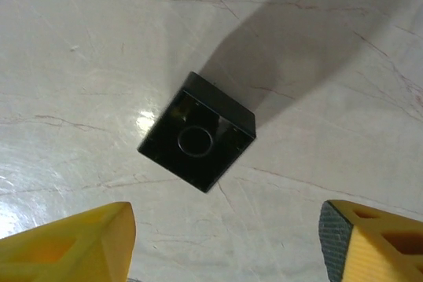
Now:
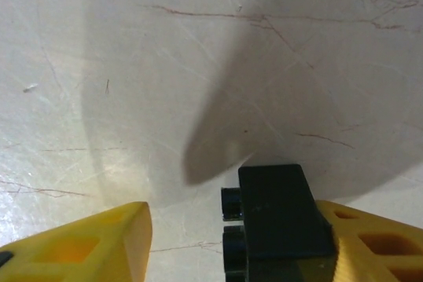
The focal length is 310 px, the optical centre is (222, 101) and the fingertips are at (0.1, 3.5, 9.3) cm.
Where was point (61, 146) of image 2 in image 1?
[91, 91]
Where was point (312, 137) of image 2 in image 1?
[262, 89]
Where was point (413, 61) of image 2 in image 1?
[328, 32]
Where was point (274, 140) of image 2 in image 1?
[235, 90]
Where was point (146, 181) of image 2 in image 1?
[146, 119]
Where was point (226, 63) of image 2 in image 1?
[198, 32]
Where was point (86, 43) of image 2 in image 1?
[110, 18]
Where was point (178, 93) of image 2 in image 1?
[167, 53]
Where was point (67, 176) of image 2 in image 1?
[93, 114]
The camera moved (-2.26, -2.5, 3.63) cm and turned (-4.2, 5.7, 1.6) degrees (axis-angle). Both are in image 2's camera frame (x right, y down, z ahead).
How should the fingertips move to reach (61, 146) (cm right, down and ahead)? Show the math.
In image 1: (91, 91)
Lens distortion: small
Without the rotation = (91, 91) rotated by (4.2, -5.7, -1.6) degrees = (52, 71)
Parallax in y = 71 - 146 = -75 px
Pixels from centre = 71 - 101 = -30 px
Depth = (focal length * move down - pixels from centre * move ahead) / parallax = (310 * (-2.5) - (-30) * 3.63) / (-75) = (-775 - (-108.9)) / (-75) = -666.1 / (-75) = 8.9 cm
Right of the camera = (x - centre x) * depth / focal length = (61 - 222) * 8.9 / 310 = -4.6 cm
Down from the camera = (y - centre y) * depth / focal length = (146 - 101) * 8.9 / 310 = 1.3 cm
From the fingertips = (right, down, depth) - fingertips = (-4.6, 1.3, 8.9) - (0.1, 3.5, 9.3) = (-4.7, -2.2, -0.4) cm
Between the fingers? no
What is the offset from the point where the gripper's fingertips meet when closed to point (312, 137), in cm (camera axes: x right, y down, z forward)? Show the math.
In image 1: (262, 89)
Lens distortion: small
Without the rotation = (262, 89) rotated by (4.2, -5.7, -1.6) degrees = (230, 66)
Parallax in x = 230 - 312 = -82 px
Pixels from centre = 230 - 222 = 8 px
Depth = (focal length * move right - pixels from centre * move ahead) / parallax = (310 * (-2.26) - 8 * 3.63) / (-82) = (-700.6 - 29.04) / (-82) = -729.64 / (-82) = 8.9 cm
Right of the camera = (x - centre x) * depth / focal length = (312 - 222) * 8.9 / 310 = 2.6 cm
Down from the camera = (y - centre y) * depth / focal length = (137 - 101) * 8.9 / 310 = 1.0 cm
From the fingertips = (right, down, depth) - fingertips = (2.6, 1.0, 8.9) - (0.1, 3.5, 9.3) = (2.5, -2.5, -0.4) cm
Between the fingers? no
